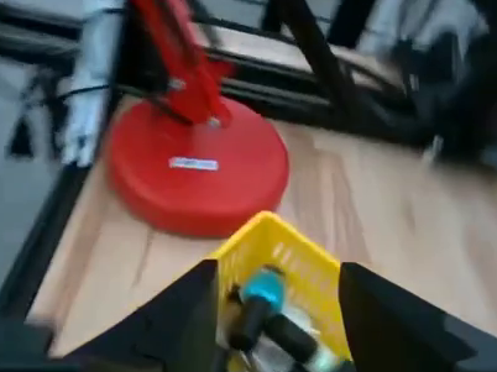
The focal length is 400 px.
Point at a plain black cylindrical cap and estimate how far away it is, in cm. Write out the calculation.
Location: (283, 331)
Edges: (269, 319), (312, 355)
Span in pixels = √((312 − 269)² + (355 − 319)²) = 56 px
Physical span ≈ 3.0 cm
Distance = focal length × physical span ÷ span in pixels = 400 × 3.0 ÷ 56 = 21.4 cm
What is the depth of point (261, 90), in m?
0.400
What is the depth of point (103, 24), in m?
0.299
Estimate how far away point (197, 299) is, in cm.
8.0
